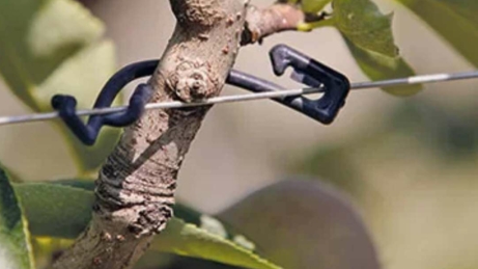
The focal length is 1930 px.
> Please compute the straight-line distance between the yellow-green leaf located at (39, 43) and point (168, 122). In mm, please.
It's about 126 mm.
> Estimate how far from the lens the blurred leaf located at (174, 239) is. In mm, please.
Looks like 500 mm.
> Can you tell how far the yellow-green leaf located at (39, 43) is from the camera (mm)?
About 594 mm from the camera.
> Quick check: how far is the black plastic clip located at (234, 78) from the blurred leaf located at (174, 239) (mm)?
I'd say 45 mm.
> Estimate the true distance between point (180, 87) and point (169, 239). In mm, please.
I get 50 mm.
